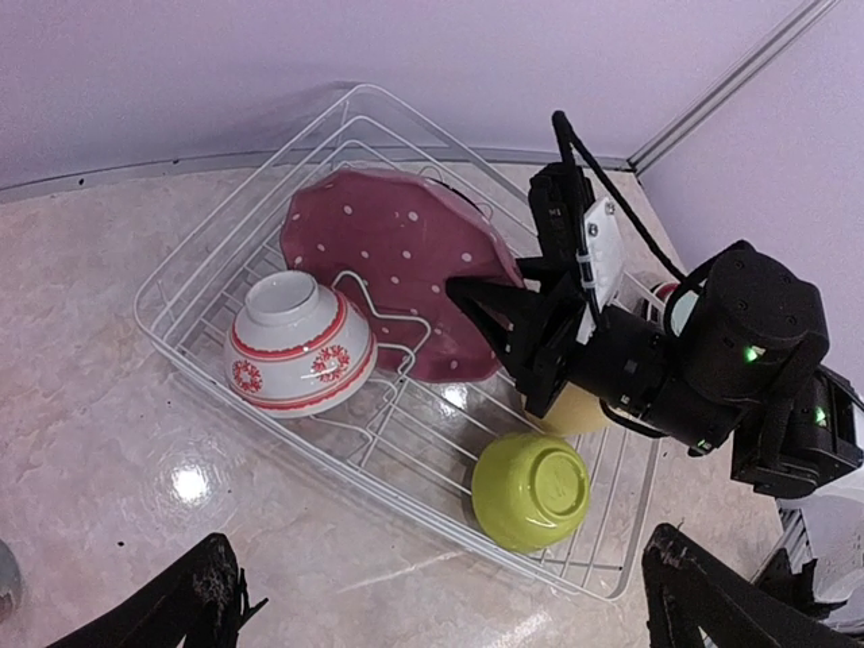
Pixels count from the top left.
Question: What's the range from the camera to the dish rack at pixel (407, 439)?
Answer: 410 millimetres

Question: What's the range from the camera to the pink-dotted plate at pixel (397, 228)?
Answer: 319 millimetres

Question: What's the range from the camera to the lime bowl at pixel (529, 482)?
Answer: 361 millimetres

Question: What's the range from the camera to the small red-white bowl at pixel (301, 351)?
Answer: 283 millimetres

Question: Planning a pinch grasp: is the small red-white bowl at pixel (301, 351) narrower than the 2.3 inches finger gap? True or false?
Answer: false

